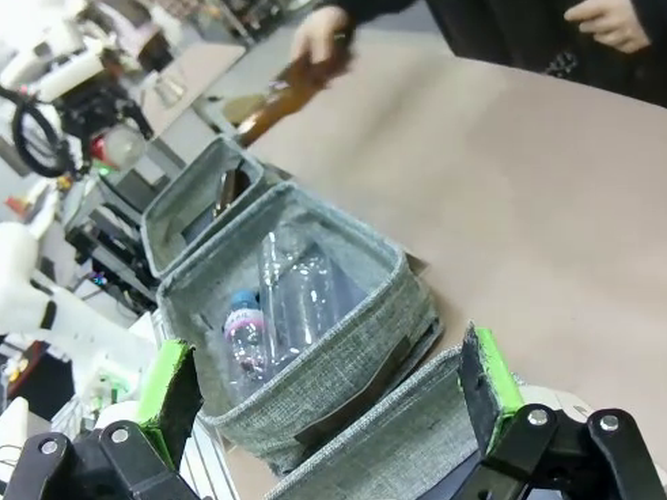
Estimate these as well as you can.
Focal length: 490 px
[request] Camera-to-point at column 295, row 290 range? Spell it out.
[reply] sixty centimetres
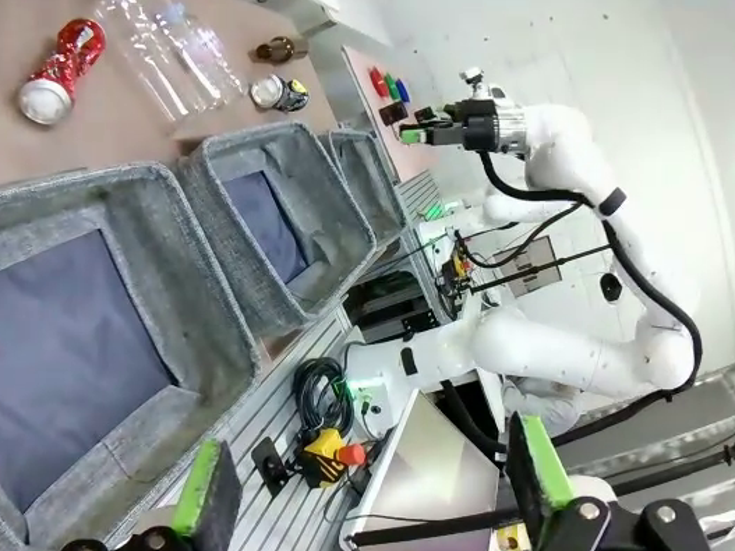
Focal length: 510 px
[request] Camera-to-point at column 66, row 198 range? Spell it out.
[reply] thirty-five centimetres
